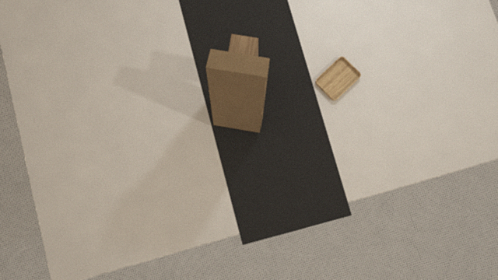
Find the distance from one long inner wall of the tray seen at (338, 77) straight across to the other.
62 millimetres
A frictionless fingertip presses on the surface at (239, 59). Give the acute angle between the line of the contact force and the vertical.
16 deg
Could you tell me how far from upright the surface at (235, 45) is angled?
90 deg
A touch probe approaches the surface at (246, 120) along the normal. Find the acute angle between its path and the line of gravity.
74 deg
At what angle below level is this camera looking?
83 deg
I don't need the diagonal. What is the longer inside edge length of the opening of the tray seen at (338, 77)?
84 millimetres
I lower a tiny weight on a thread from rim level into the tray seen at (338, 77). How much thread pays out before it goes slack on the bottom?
10 millimetres
